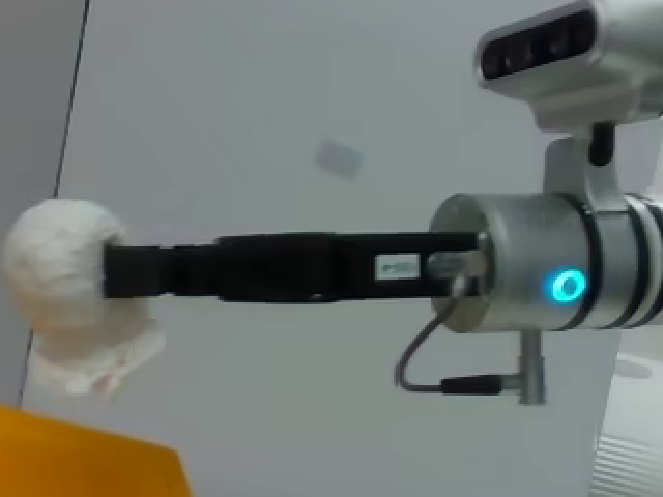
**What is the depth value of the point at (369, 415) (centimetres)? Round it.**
86 centimetres.

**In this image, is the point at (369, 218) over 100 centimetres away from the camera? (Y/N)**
N.

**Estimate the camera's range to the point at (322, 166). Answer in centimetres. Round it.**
87 centimetres.

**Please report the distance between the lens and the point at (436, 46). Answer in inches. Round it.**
34 inches.

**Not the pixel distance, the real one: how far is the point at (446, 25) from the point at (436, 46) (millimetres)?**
15 millimetres.

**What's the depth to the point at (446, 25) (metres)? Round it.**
0.85 metres.

